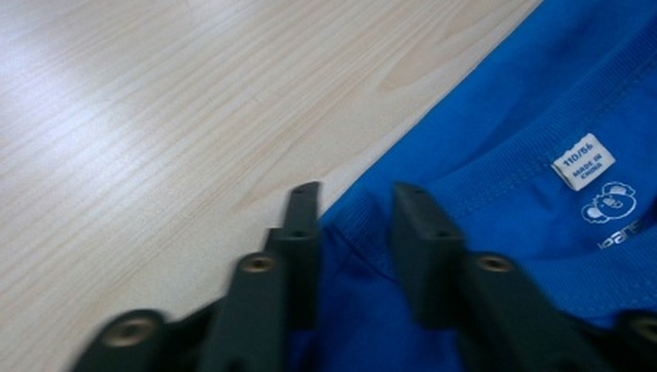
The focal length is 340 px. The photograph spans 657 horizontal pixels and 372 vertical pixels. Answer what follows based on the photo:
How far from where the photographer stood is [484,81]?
13.6 centimetres

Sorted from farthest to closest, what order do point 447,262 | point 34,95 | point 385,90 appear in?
point 34,95, point 385,90, point 447,262

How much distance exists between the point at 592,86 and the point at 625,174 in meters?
0.038

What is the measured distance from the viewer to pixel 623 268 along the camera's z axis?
0.275 feet

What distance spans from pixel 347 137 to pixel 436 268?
86mm

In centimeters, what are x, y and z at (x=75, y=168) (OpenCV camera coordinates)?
(-11.6, -0.8, 15.3)

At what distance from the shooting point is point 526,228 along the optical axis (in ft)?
0.314

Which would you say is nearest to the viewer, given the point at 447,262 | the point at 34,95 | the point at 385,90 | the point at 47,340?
the point at 447,262

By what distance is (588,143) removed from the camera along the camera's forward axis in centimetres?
10.6

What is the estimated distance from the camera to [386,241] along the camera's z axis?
9.8 cm

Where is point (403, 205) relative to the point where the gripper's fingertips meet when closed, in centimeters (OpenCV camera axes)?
(1.0, -0.3, -2.7)

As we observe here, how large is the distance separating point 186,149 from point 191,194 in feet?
0.084

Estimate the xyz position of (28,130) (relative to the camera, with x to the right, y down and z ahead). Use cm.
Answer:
(-15.3, -2.8, 17.0)

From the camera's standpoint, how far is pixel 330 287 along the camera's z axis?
0.306 feet

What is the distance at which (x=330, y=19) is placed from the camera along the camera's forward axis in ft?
0.647

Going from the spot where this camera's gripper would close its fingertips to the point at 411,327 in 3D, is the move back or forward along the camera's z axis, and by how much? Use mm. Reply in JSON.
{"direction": "back", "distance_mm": 29}

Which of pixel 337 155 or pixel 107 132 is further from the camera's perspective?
pixel 107 132

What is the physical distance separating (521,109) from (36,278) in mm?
194

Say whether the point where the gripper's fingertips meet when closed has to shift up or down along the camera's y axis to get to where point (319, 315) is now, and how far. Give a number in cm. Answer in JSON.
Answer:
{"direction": "down", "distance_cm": 2.7}

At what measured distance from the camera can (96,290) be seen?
0.120 m

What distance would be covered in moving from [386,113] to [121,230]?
12.1 centimetres

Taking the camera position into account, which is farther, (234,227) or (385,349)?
(234,227)

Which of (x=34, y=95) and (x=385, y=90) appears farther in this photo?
(x=34, y=95)

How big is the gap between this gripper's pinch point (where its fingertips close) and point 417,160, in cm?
2.6

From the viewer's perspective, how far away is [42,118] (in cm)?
17.5

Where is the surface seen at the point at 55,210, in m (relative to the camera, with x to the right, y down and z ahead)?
(-0.116, 0.010, 0.141)

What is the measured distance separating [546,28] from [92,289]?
8.44 inches
